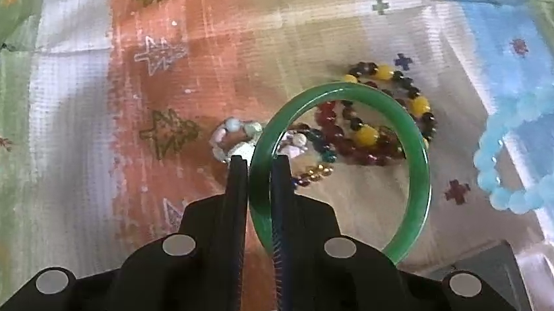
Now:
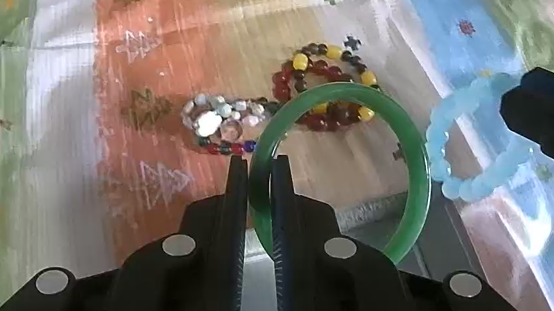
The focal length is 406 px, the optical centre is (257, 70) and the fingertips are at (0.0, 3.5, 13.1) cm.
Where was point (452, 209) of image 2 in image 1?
[510, 259]
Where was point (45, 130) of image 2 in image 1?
[52, 154]
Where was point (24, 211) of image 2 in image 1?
[27, 251]
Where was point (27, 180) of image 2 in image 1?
[30, 213]
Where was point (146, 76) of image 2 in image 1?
[170, 92]
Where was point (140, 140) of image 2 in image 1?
[163, 172]
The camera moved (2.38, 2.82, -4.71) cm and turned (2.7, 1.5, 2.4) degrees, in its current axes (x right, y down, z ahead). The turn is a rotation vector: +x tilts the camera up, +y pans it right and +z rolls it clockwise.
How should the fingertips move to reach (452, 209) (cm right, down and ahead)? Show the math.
Match in image 1: (510, 259)
Lens distortion: too large to triangulate
Estimated depth ≈ 21.4 cm
Right of the camera ≈ 11.7 cm
Down from the camera ≈ 8.3 cm
From the fingertips = (right, down, depth) - fingertips = (11.7, 8.3, 21.4) - (0.0, 3.5, 13.1) = (11.7, 4.8, 8.3) cm
Would closing now pinch that exact spot? no
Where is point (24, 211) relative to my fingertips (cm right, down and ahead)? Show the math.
Match in image 1: (27, 251)
Lens distortion: too large to triangulate
Estimated depth ≈ 24.9 cm
Right of the camera ≈ -17.1 cm
Down from the camera ≈ 10.4 cm
From the fingertips = (right, down, depth) - fingertips = (-17.1, 10.4, 24.9) - (0.0, 3.5, 13.1) = (-17.1, 6.9, 11.8) cm
Would closing now pinch that exact spot? no
